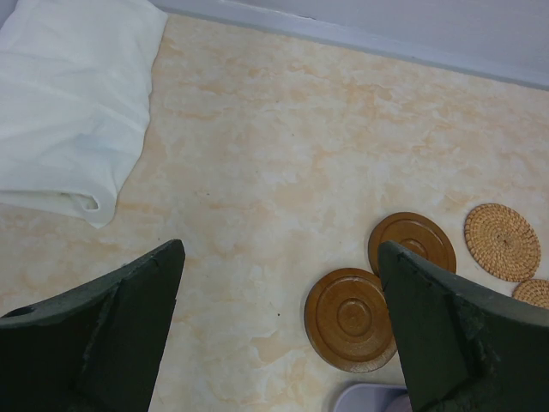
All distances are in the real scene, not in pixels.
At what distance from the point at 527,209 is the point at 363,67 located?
0.320 metres

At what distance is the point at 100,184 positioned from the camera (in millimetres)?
364

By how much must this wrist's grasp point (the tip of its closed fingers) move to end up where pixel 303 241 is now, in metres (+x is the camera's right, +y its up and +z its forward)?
(0.028, -0.022, 0.250)

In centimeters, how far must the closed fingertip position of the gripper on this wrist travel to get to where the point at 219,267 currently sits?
23.7

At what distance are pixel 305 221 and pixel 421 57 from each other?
0.382 meters

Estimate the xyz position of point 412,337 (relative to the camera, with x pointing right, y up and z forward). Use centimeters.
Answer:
(4.4, -4.4, 11.1)

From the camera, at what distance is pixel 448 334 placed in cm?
8.7

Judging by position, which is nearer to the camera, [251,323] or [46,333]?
[46,333]

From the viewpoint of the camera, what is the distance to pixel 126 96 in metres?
0.411

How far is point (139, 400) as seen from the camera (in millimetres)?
105

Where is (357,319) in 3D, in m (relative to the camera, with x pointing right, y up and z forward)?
(0.086, -0.123, 0.365)

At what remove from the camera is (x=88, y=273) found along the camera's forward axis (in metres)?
0.347

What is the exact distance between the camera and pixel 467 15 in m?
0.511

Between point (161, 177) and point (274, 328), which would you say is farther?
point (161, 177)

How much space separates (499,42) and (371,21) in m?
0.219

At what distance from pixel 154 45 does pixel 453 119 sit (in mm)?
457

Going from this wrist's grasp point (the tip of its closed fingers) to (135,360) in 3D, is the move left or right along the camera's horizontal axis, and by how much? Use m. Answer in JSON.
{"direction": "left", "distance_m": 0.045}

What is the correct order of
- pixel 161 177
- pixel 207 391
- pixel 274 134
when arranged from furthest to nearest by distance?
pixel 274 134, pixel 161 177, pixel 207 391

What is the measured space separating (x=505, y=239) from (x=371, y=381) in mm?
262

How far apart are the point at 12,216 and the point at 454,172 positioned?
553 mm

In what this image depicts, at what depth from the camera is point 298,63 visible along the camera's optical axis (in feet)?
1.685

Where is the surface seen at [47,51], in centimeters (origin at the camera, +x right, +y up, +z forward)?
(-28.9, 19.3, 41.5)

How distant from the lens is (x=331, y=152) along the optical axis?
1.498 ft

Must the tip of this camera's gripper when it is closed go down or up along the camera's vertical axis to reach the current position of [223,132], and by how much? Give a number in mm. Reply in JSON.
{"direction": "up", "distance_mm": 117}

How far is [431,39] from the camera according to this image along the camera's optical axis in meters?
0.553

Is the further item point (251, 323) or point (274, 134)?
point (274, 134)

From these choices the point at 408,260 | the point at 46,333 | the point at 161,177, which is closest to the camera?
the point at 46,333
